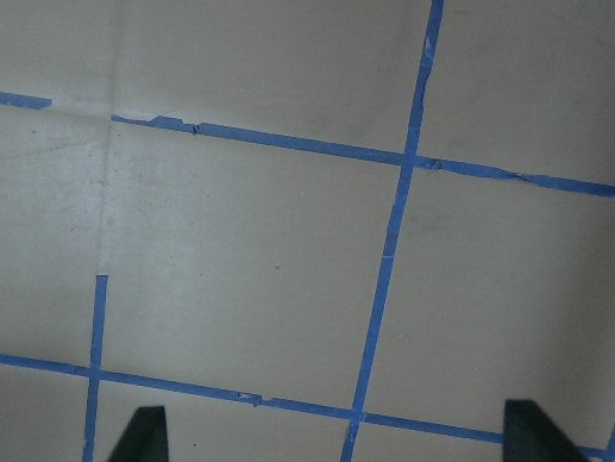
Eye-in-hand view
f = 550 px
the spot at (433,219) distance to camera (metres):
0.474
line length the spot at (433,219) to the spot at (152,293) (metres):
0.255
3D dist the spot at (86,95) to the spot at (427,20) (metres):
0.284
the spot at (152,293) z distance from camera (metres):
0.494
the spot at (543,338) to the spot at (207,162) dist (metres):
0.332
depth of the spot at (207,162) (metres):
0.465
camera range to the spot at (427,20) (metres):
0.435
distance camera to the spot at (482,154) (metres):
0.460
